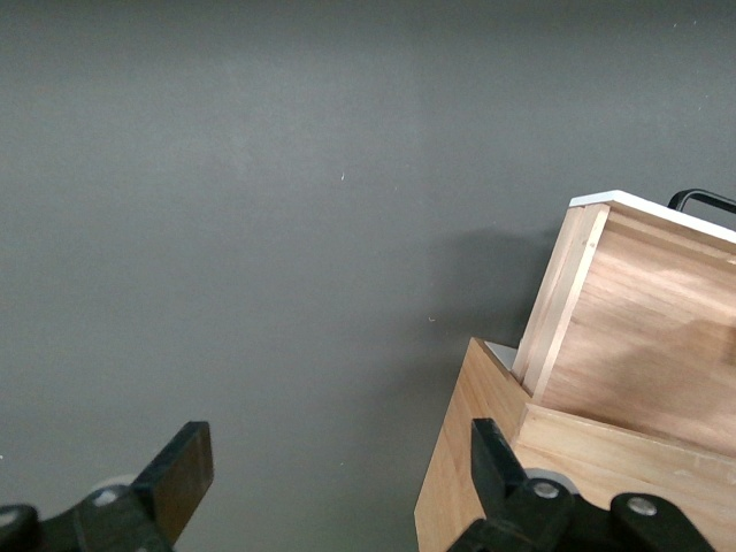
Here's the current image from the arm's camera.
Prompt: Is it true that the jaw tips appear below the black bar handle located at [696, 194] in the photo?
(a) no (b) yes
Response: b

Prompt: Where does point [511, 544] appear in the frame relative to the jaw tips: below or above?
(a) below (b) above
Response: a

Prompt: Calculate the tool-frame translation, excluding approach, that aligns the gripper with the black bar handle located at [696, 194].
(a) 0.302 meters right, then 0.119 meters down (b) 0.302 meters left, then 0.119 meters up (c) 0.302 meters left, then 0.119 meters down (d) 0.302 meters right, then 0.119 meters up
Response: d

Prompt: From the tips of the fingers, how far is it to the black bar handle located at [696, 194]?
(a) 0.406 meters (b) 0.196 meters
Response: a

